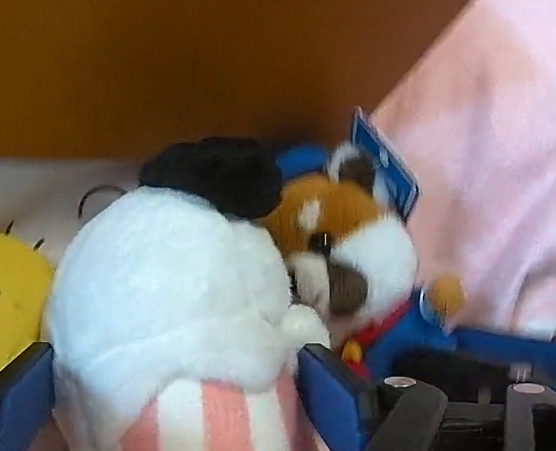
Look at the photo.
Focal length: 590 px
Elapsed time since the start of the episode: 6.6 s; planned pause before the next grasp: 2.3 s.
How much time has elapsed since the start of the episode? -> The elapsed time since the start of the episode is 6.6 s.
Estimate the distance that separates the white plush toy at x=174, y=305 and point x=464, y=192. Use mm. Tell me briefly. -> I get 176 mm.
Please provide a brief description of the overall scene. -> Several soft toys are gathered closely together on pale pink fabric, with a brown surface behind them. A white plush toy is in the foreground between blue and black gripper fingers, and a brown and white animal toy sits just behind it. Part of a bright yellow object is visible at the left edge.
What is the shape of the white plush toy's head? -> The head of the white plush toy is rounded.
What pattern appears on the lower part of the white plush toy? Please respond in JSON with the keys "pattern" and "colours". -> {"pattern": "stripes", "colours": ["pink", "white"]}
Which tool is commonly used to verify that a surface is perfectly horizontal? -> A spirit level
